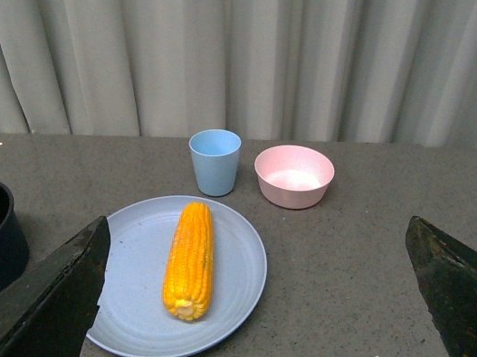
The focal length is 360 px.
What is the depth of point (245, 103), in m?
0.693
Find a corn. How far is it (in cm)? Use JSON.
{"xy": [187, 285], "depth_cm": 35.8}
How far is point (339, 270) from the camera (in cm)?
43.3
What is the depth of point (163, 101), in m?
0.685
